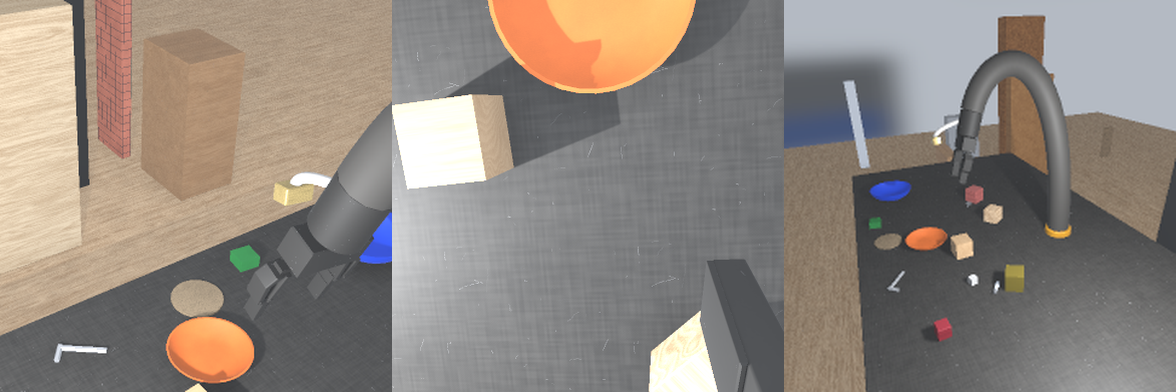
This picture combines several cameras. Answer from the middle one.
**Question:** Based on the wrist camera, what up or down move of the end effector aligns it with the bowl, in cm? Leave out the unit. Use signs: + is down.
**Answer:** -4.9

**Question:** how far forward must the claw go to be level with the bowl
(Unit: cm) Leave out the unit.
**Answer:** 23.5

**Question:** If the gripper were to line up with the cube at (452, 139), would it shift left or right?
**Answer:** left

